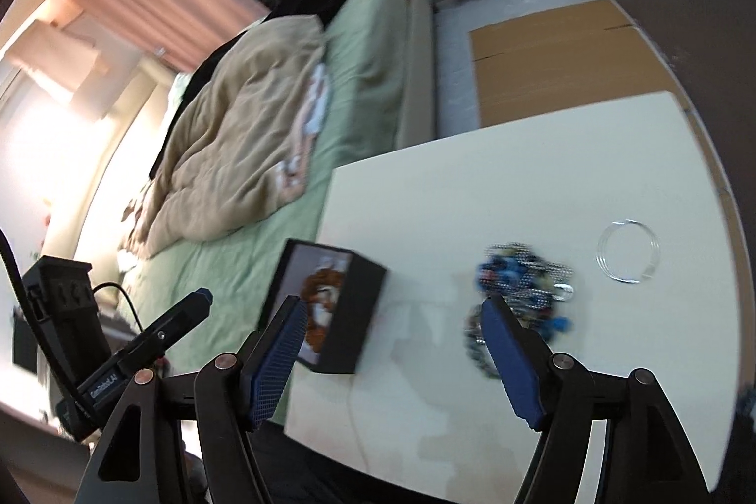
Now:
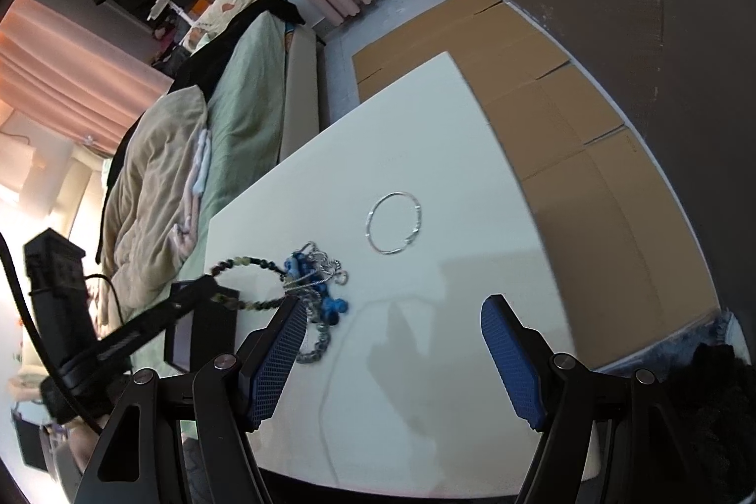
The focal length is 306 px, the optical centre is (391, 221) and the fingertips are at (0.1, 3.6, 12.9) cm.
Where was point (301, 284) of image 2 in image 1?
[519, 290]
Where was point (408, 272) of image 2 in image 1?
[643, 307]
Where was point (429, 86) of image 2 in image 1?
[648, 123]
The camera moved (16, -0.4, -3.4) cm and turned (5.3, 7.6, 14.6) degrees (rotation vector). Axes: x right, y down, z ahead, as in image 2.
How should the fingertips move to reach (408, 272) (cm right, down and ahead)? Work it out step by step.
Same point in image 1: (643, 307)
Lens distortion: too large to triangulate
Depth ≈ 21.5 cm
Right of the camera = (x - centre x) * depth / focal length = (408 - 391) * 21.5 / 306 = 1.2 cm
Down from the camera = (y - centre y) * depth / focal length = (272 - 221) * 21.5 / 306 = 3.6 cm
From the fingertips = (right, down, depth) - fingertips = (1.2, 3.6, 21.5) - (0.1, 3.6, 12.9) = (1.1, 0.0, 8.6) cm
Would the fingertips close on that exact spot? no
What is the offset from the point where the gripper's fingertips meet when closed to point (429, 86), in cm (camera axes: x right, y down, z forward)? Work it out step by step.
Same point in image 1: (648, 123)
Lens distortion: too large to triangulate
Depth ≈ 26.4 cm
Right of the camera ≈ 3.6 cm
Down from the camera ≈ -12.6 cm
From the fingertips = (right, down, depth) - fingertips = (3.6, -12.6, 26.4) - (0.1, 3.6, 12.9) = (3.5, -16.2, 13.5) cm
Would the fingertips close on that exact spot? no
